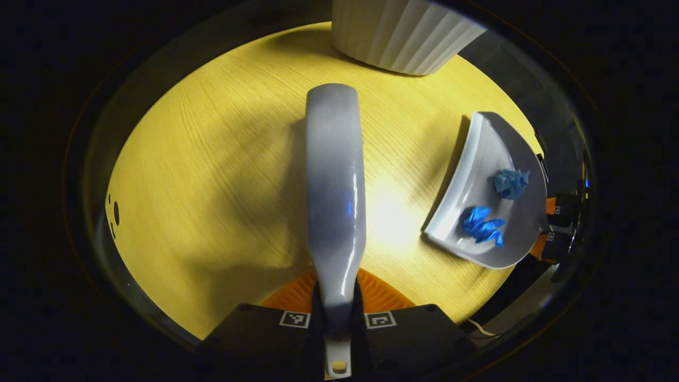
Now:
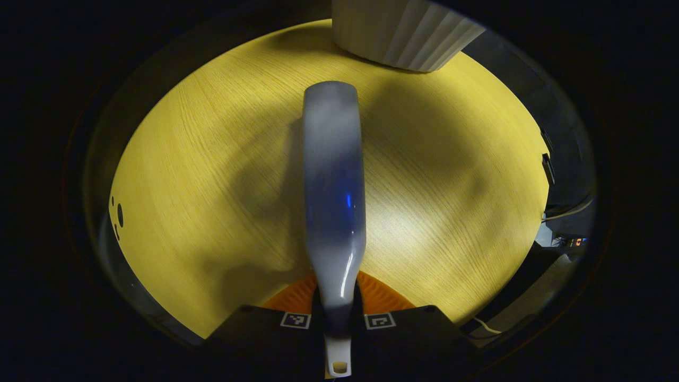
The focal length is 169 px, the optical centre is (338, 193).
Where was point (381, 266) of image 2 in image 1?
[379, 262]
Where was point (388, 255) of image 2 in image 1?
[387, 246]
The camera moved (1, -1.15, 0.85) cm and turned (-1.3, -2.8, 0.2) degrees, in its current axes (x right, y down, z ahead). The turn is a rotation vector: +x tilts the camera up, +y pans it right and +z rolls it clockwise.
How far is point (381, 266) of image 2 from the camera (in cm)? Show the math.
Same point in image 1: (379, 262)
Lens distortion: too large to triangulate
Depth ≈ 15.7 cm
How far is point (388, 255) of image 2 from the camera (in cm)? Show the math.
Same point in image 1: (387, 246)
Lens distortion: too large to triangulate
Depth ≈ 15.7 cm
